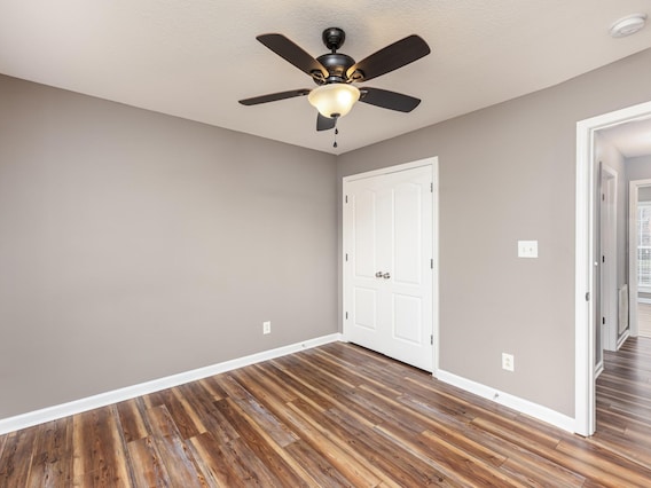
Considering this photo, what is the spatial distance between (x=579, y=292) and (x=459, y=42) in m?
1.83

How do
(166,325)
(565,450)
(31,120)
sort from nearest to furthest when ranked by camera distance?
1. (565,450)
2. (31,120)
3. (166,325)

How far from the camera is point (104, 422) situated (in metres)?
2.43

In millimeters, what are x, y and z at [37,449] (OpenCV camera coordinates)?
(-1857, 1329, 2135)

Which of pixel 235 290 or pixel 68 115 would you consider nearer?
pixel 68 115

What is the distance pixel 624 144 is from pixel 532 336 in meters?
2.84

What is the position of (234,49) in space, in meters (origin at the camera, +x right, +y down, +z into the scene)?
(-0.55, -1.17, 1.95)

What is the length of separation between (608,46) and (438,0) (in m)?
1.16

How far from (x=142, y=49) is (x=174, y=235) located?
1.54 m

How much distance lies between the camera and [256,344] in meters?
3.54

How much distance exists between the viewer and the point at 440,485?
5.68 feet

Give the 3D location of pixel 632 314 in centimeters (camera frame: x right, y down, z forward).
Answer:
(411, 95, 413)

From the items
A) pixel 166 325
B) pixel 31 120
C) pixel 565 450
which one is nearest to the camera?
pixel 565 450

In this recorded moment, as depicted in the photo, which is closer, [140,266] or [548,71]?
[548,71]

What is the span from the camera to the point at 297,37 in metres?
1.82

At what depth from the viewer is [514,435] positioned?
214cm

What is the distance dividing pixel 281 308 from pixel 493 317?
7.28ft

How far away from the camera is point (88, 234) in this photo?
2.63 m

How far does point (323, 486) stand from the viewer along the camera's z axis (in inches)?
68.9

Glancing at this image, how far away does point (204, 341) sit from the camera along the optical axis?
10.5 ft

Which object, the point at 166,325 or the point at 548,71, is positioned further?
the point at 166,325

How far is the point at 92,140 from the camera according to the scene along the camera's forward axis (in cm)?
264

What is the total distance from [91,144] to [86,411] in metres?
2.11
